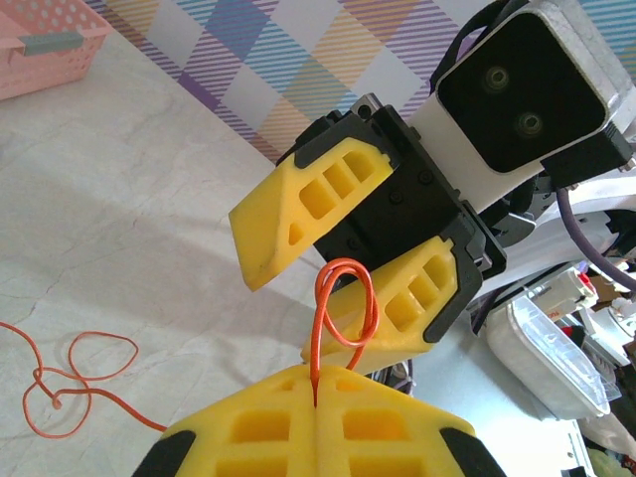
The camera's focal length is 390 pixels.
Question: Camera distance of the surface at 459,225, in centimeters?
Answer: around 14.8 centimeters

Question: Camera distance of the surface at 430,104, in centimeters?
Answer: around 14.7 centimeters

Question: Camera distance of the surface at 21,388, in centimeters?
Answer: around 27.4 centimeters

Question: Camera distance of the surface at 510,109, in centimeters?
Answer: around 12.9 centimeters

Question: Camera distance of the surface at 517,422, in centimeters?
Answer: around 64.3 centimeters

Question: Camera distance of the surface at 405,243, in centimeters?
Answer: around 16.9 centimeters

